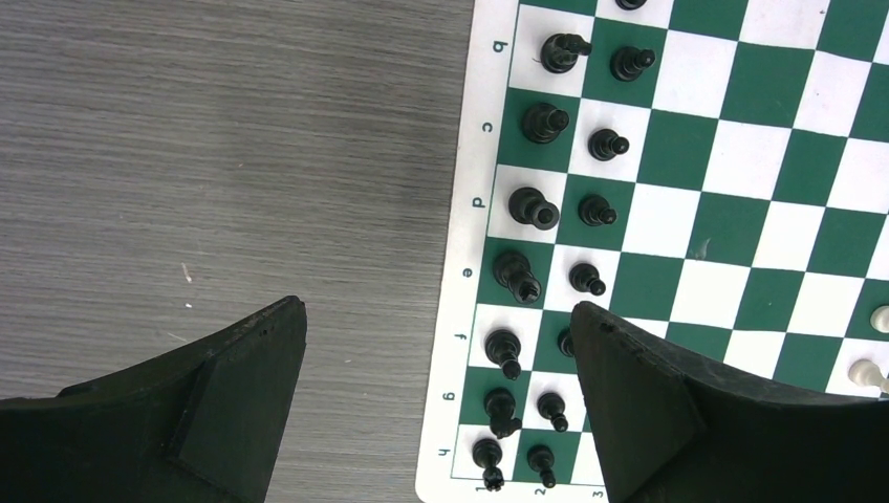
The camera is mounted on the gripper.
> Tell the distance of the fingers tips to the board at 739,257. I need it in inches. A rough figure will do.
8 inches.
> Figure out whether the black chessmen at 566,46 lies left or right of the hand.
Right.
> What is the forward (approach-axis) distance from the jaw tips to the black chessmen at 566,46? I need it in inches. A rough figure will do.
4 inches.
